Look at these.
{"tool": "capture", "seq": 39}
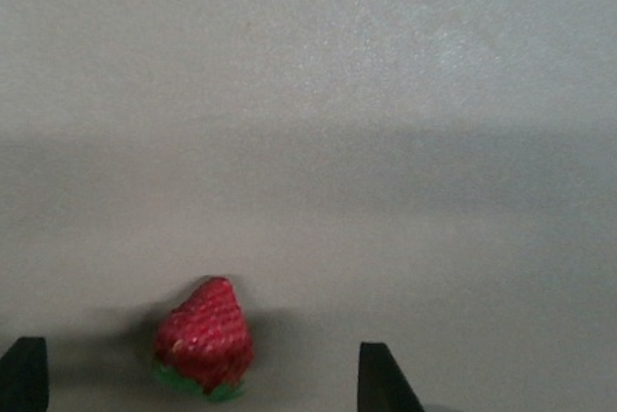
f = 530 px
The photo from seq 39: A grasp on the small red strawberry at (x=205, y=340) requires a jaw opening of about 3.0 centimeters.
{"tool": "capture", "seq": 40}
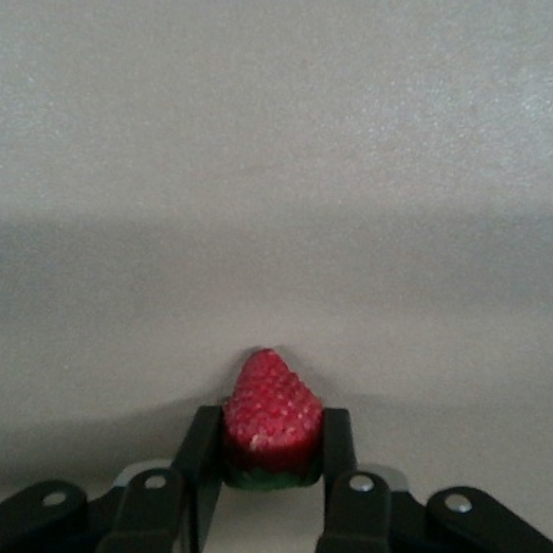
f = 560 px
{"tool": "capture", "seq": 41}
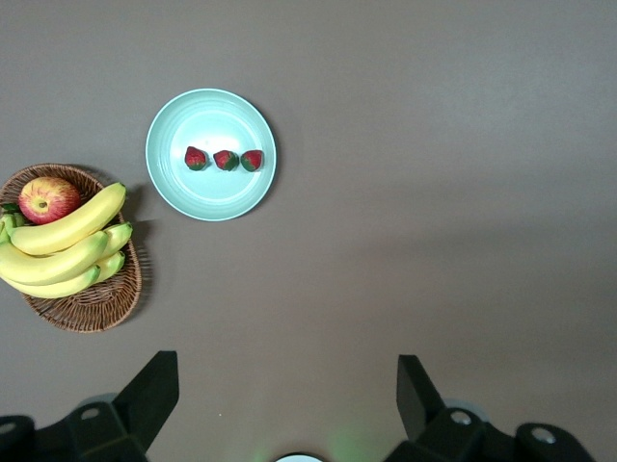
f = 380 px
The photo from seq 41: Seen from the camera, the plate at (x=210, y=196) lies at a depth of 59.5 centimeters.
